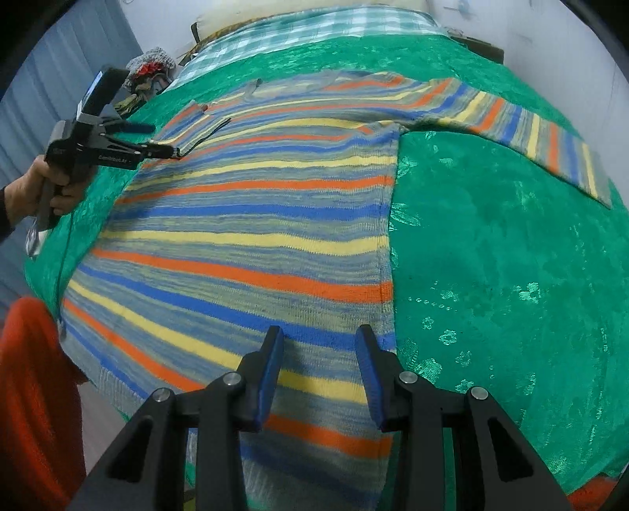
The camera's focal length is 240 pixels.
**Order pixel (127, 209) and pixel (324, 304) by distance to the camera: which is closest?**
Pixel (324, 304) is nearer.

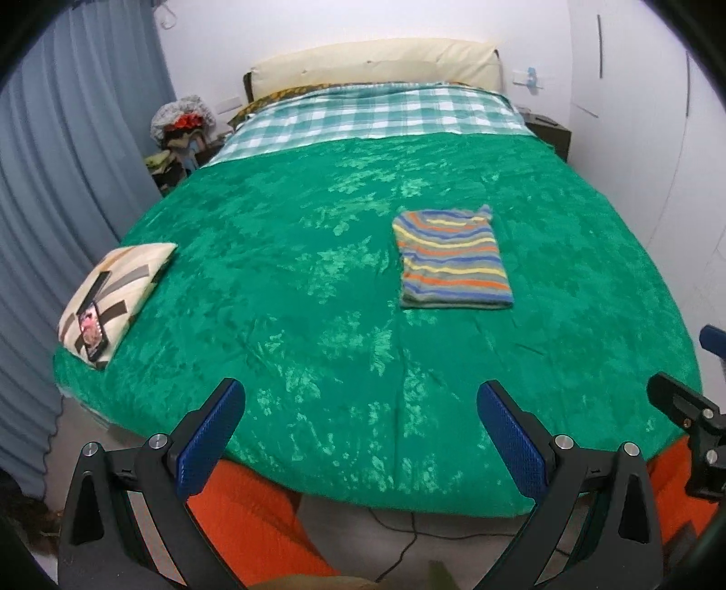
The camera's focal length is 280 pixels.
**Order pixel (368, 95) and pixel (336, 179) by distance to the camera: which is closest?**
Pixel (336, 179) is nearer.

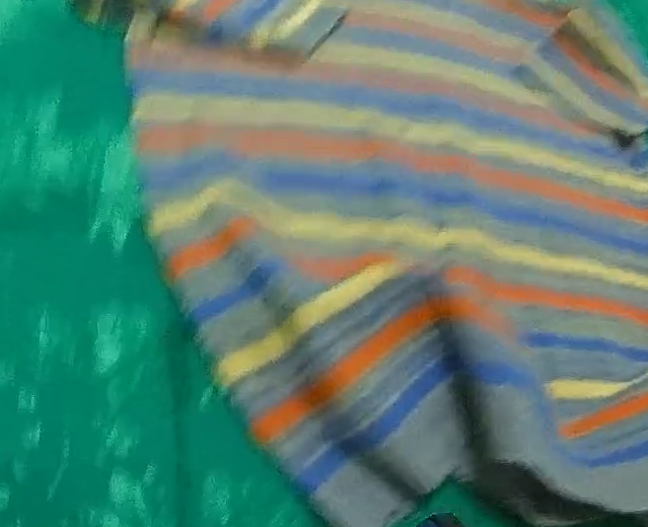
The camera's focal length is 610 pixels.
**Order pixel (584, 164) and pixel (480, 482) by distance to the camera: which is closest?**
Pixel (480, 482) is nearer.

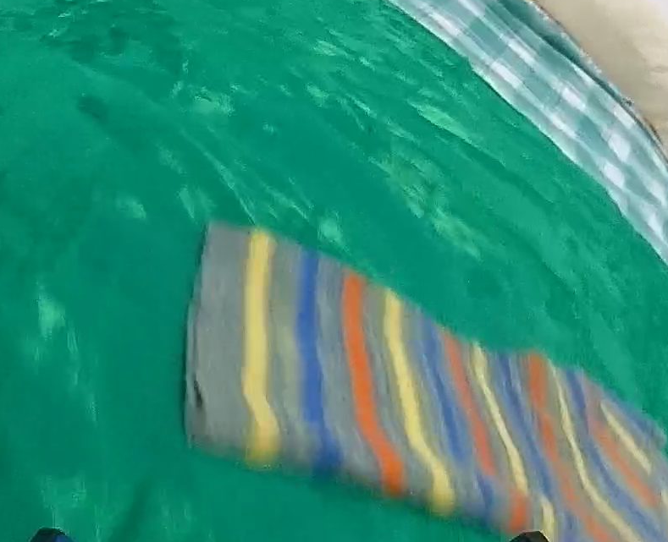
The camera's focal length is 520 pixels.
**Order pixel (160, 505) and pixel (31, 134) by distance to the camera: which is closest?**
Pixel (160, 505) is nearer.

